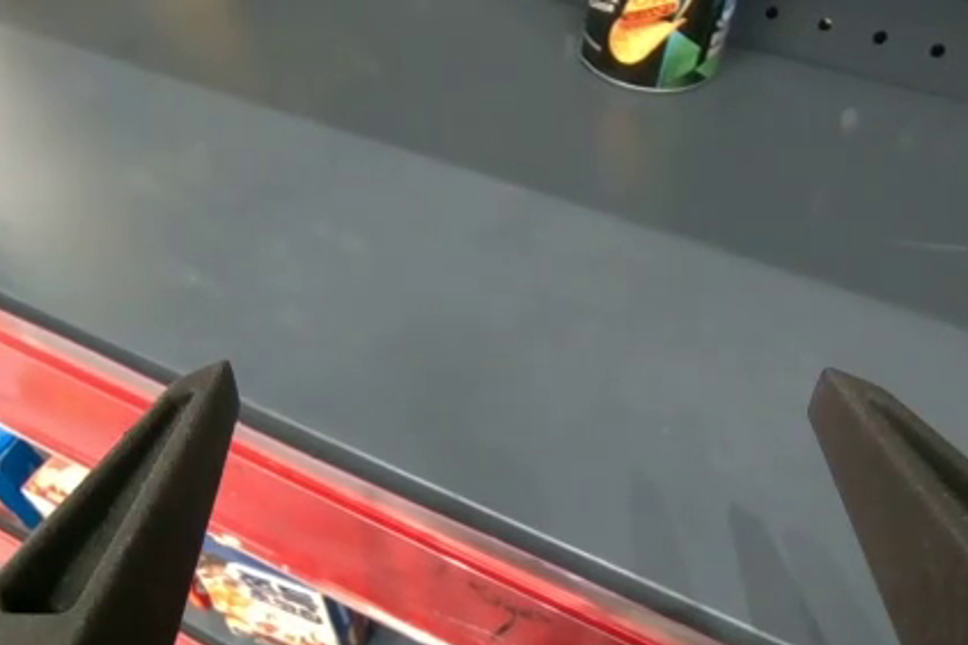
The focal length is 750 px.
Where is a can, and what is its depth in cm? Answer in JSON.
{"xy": [650, 37], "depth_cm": 31.9}
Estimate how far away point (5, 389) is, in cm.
25.2
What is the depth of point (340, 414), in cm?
21.6
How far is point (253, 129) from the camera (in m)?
0.30
